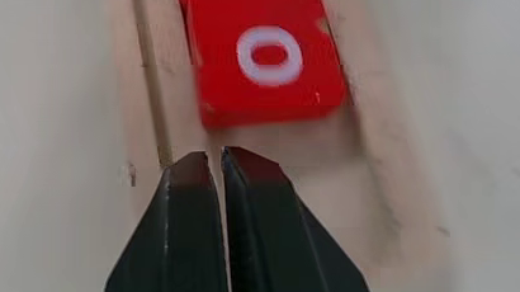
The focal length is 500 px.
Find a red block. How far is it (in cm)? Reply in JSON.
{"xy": [266, 65], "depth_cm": 10.8}
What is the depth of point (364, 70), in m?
0.117
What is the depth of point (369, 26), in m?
0.122
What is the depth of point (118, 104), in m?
0.133
